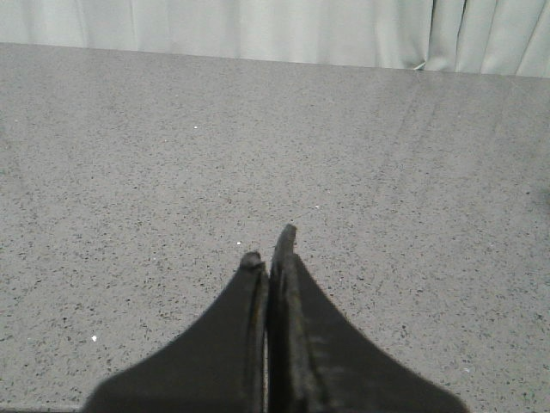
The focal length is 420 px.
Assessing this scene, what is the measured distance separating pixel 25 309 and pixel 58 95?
15.30 inches

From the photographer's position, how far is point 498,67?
30.80 inches

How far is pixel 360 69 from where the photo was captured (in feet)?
2.579

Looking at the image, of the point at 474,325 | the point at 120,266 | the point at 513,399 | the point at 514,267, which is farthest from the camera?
the point at 514,267

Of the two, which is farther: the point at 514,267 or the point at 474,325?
the point at 514,267

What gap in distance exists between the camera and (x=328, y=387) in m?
0.061

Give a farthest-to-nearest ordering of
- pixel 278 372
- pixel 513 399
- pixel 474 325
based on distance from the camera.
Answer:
1. pixel 474 325
2. pixel 513 399
3. pixel 278 372

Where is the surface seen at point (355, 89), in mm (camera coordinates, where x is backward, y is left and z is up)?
(-701, -132, 162)

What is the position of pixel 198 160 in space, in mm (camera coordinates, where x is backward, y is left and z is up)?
(-488, 90, 31)

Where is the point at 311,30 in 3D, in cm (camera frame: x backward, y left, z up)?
(-75.7, -6.4, 28.0)

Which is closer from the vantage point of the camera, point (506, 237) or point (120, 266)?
point (120, 266)

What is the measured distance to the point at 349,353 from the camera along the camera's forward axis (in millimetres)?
72

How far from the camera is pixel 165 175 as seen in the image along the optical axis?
1.501ft

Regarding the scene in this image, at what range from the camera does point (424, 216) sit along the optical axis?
1.409ft

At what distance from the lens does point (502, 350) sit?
1.003 ft

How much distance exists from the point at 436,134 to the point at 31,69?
62.8cm

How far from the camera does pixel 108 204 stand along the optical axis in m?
0.411

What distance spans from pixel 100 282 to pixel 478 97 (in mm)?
648

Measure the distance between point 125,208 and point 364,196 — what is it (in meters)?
0.245

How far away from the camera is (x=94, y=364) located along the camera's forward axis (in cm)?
27.6

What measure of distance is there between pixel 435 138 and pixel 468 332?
32.0 centimetres

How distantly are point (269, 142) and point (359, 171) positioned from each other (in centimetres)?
12.1

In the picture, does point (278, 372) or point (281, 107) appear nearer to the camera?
point (278, 372)
